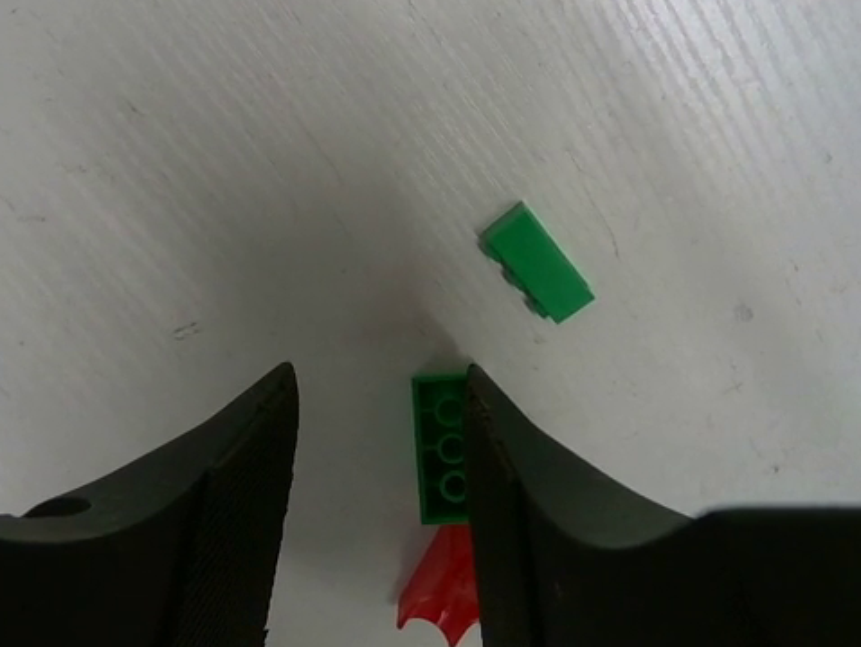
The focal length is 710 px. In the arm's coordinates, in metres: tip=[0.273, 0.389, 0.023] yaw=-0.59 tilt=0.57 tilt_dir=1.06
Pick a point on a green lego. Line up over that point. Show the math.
Green lego: at (517, 240)
Going straight down, the gripper lands at: (381, 366)
Offset right in the picture ≈ 0.029 m
Offset up in the picture ≈ 0.031 m
Picture right, in the arm's axes = (cos(yaw), sin(yaw)) = (cos(-0.59), sin(-0.59)) = (0.831, -0.556)
Picture up, in the arm's axes = (-sin(yaw), cos(yaw)) = (0.556, 0.831)
Move = offset right * picture right + offset up * picture up = 0.029 * (0.831, -0.556) + 0.031 * (0.556, 0.831) = (0.041, 0.010) m
Target = tip + move = (0.273, 0.389) + (0.041, 0.010) = (0.314, 0.399) m
Distance to move = sqrt(0.041^2 + 0.010^2) = 0.042 m
Lined up before moving (within 0.02 m)? 0.042 >= 0.02, so no
